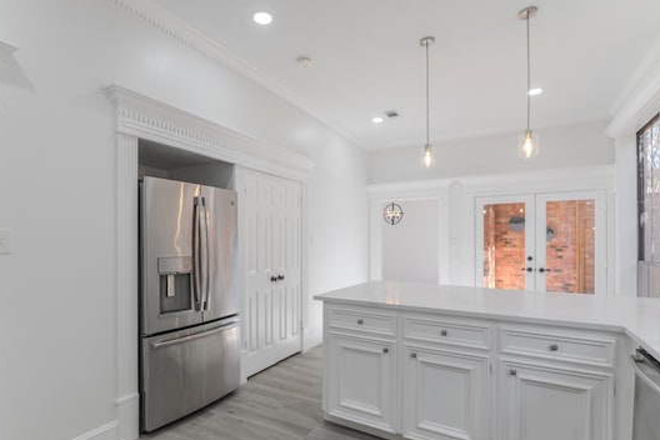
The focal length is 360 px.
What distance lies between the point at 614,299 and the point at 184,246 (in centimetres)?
295

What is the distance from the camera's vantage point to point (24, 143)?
5.85ft

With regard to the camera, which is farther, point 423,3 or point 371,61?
point 371,61

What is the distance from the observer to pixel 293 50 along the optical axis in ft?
10.2

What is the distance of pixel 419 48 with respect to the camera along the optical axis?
3.15 meters

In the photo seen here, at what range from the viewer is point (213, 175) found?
329 centimetres

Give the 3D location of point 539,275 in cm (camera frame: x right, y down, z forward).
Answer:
(288, 78, 515)

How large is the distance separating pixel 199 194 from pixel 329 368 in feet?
5.25

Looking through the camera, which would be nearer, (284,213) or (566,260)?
(284,213)

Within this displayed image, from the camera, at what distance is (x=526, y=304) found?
2.23m

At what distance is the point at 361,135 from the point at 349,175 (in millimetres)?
643

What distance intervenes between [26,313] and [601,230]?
19.6 feet

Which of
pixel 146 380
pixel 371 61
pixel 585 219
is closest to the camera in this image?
pixel 146 380

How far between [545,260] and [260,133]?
4.23 metres

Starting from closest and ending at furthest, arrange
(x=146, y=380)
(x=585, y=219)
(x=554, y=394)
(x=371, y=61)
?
(x=554, y=394)
(x=146, y=380)
(x=371, y=61)
(x=585, y=219)

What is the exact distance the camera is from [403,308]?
7.26 feet

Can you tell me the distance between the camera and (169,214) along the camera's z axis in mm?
2471

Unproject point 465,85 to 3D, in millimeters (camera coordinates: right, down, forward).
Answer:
(1409, -1404, 3932)

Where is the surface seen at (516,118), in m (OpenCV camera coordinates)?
(2.47, -1.35, 5.01)

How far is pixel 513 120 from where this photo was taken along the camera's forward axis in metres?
5.12

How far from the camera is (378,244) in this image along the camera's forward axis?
6.14 meters

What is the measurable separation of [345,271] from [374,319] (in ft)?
10.00

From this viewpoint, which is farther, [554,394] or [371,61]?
[371,61]
